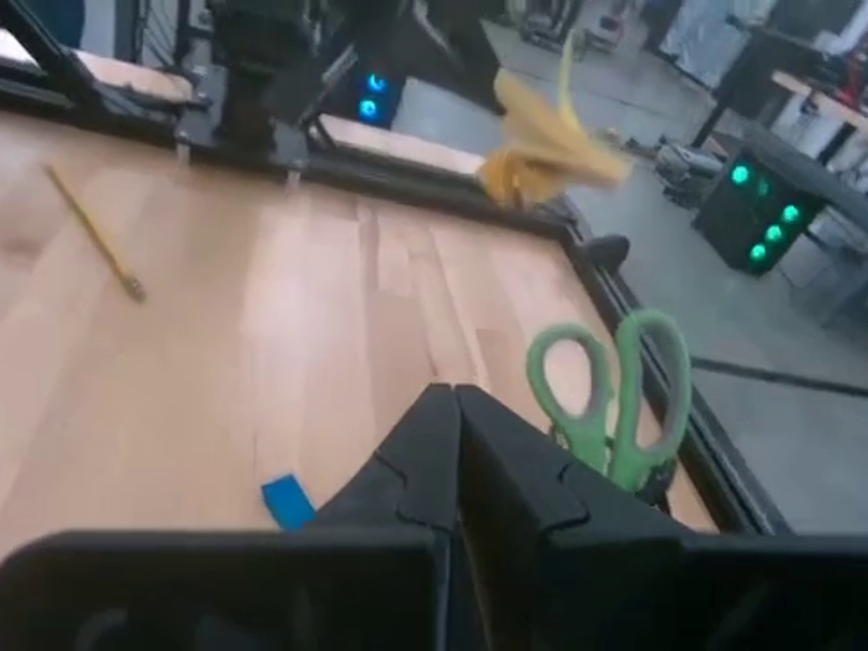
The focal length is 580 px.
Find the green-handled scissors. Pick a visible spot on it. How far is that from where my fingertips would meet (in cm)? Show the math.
Where the fingertips would meet: at (446, 424), depth ≈ 10.9 cm
Green-handled scissors: at (604, 391), depth ≈ 27.1 cm
Ahead = object depth - fingertip depth = 27.1 - 10.9 = 16.2 cm
Right of the fingertips ≈ 9.0 cm
Down from the fingertips ≈ 1.3 cm
Straight-line distance = √(ahead² + right² + down²) = √(16.2² + 9.0² + 1.3²) = 18.6 cm
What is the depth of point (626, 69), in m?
4.908
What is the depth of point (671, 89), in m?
4.677
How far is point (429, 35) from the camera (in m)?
0.298
